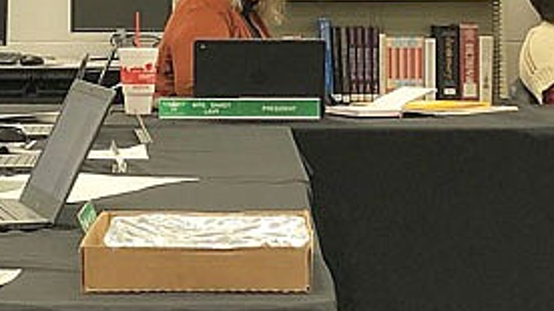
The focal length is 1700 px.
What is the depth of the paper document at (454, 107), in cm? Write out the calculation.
Endpoints: (403, 108), (518, 107)
True size ≈ 30.2 cm
Size in the image = √((518 − 403)² + (108 − 107)²) = 115 px
Depth = focal length × true size / size in the image = 1700 × 30.2 / 115 = 446.4 cm
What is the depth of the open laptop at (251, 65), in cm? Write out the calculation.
Endpoints: (192, 67), (325, 69)
True size ≈ 33.2 cm
Size in the image = √((325 − 192)² + (69 − 67)²) = 133 px
Depth = focal length × true size / size in the image = 1700 × 33.2 / 133 = 424.4 cm
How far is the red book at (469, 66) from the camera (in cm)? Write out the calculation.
Endpoints: (468, 24), (470, 99)
True size ≈ 29.8 cm
Size in the image = √((470 − 468)² + (99 − 24)²) = 75 px
Depth = focal length × true size / size in the image = 1700 × 29.8 / 75 = 675.5 cm
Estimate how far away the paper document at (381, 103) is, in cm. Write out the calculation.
Endpoints: (329, 115), (431, 88)
True size ≈ 27.2 cm
Size in the image = √((431 − 329)² + (115 − 88)²) = 106 px
Depth = focal length × true size / size in the image = 1700 × 27.2 / 106 = 436.2 cm
